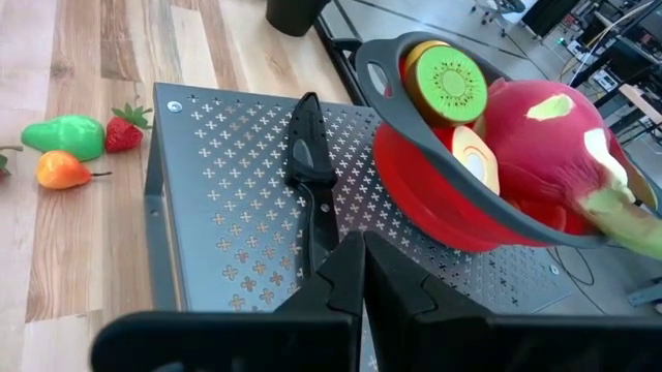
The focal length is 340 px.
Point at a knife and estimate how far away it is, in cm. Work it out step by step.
Position in the image: (311, 177)
Endpoints: (295, 187), (336, 179)
Apparent span = sqrt((336 - 295)^2 + (187 - 179)^2) = 42 px
True span ≈ 2.8 cm
Distance = focal length * true span / apparent span = 340 * 2.8 / 42 = 22.7 cm
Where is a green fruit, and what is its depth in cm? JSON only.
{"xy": [69, 133], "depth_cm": 30.0}
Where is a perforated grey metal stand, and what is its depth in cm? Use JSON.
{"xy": [229, 261], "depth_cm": 17.7}
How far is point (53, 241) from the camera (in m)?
0.26
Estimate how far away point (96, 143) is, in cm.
31.2
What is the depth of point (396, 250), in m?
0.09
